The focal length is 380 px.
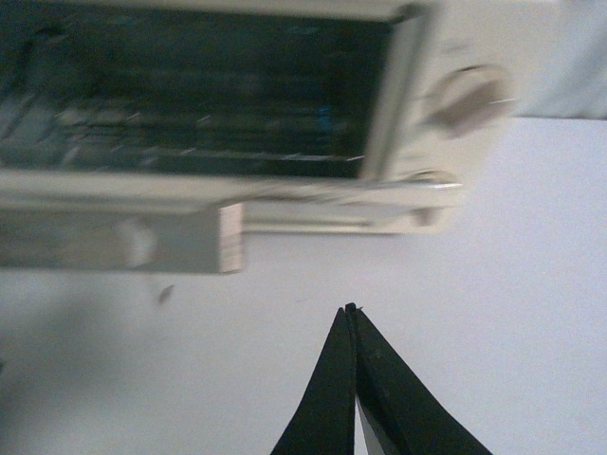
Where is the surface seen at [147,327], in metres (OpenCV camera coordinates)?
(-0.109, 0.067, 0.262)

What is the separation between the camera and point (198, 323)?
0.266 metres

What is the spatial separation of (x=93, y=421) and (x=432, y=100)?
27.0cm

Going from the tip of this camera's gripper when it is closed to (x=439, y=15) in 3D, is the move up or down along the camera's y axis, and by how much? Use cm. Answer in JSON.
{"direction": "up", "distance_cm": 11.6}

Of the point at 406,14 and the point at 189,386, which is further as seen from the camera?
the point at 189,386

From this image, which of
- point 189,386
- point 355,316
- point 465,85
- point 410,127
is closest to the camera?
point 355,316

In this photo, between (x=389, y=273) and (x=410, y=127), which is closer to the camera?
(x=410, y=127)

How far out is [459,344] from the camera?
26.8cm

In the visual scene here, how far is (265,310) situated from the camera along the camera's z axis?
0.901ft

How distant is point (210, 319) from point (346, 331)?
0.200 metres

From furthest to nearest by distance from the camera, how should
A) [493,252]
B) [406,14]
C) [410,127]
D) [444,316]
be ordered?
[493,252], [444,316], [410,127], [406,14]

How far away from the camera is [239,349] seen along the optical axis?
25.7 centimetres

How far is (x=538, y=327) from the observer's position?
0.915ft

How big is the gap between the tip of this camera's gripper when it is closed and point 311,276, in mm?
193

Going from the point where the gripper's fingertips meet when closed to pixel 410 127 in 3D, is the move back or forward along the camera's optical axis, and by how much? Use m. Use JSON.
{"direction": "forward", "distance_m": 0.112}

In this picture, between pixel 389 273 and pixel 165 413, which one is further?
pixel 389 273

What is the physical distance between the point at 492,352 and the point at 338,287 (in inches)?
4.66

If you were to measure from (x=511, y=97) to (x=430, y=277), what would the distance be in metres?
0.150

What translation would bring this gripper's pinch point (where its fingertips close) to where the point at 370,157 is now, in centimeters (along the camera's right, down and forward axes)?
(3.3, -6.9, 13.4)

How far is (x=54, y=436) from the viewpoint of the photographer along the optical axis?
22.1cm

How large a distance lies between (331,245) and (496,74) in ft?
0.561

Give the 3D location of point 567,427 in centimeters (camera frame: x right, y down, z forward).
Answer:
(16.9, 12.5, 24.0)

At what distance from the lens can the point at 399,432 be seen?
0.202ft

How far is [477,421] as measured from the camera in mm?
240

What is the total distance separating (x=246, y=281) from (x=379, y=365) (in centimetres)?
21.9

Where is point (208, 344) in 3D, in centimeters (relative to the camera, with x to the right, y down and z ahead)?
(-6.5, 7.7, 25.8)

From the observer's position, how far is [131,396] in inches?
9.29
